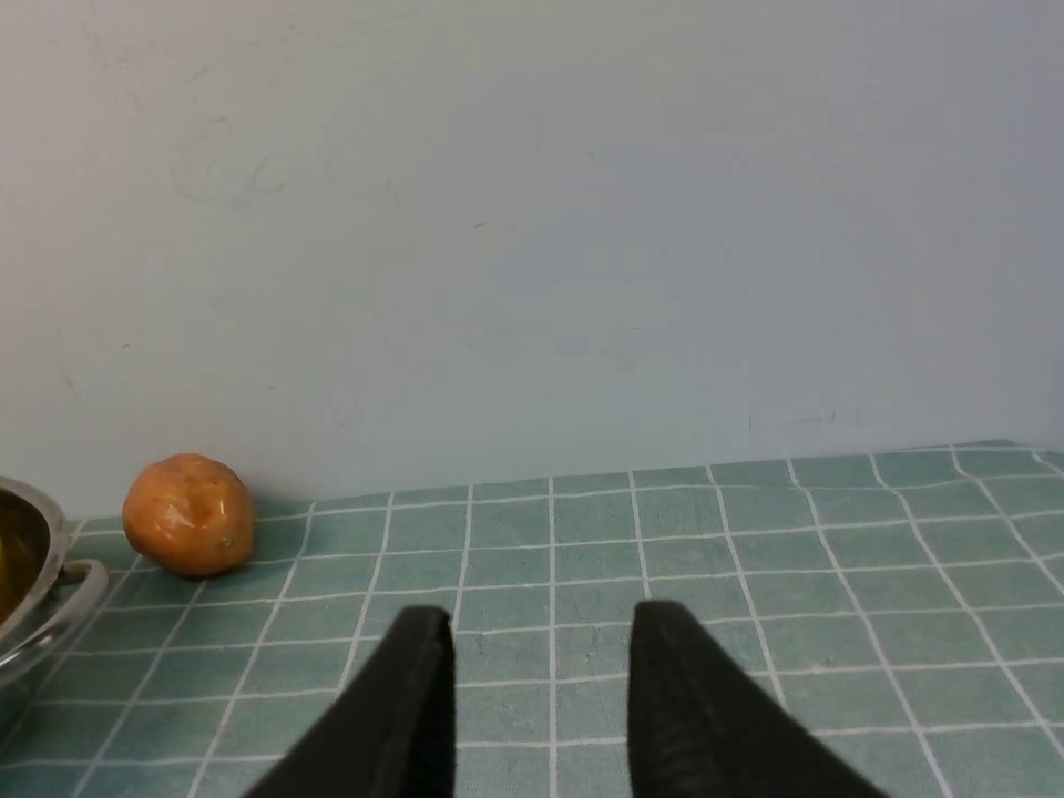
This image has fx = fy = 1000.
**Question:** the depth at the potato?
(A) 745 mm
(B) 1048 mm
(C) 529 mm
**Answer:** (C)

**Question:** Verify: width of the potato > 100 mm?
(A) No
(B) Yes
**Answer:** (A)

